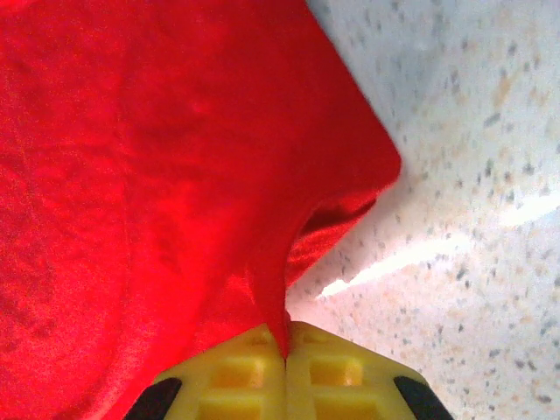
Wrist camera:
Which is nearer to us in this shot, the spot at (248,234) or the spot at (111,334)?
the spot at (248,234)

Which is nearer to us in this shot, the spot at (413,246) or the spot at (132,192)?
the spot at (413,246)

Depth to the spot at (409,212), please.
114 mm

Depth to the spot at (451,161), please.
104 mm

Estimate the camera's range to the spot at (216,23).
113 mm

